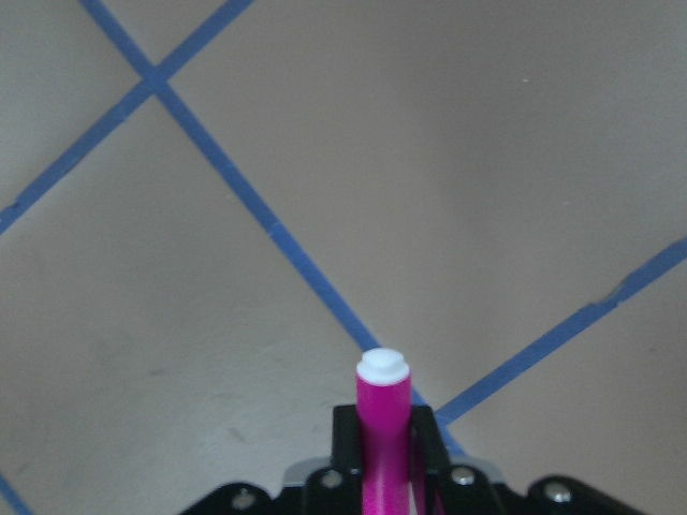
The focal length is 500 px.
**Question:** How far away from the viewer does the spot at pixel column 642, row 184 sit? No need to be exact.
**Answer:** The spot at pixel column 642, row 184 sits about 24 cm away.

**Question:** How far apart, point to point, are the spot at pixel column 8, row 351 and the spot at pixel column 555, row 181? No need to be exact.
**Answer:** Approximately 32 cm.

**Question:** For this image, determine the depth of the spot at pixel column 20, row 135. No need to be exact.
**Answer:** 28 cm.

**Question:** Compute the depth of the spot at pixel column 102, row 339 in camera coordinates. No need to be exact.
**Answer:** 29 cm.

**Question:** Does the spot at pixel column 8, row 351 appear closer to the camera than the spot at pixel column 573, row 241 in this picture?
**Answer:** No

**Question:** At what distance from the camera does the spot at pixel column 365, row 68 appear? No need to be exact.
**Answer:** Around 25 cm.

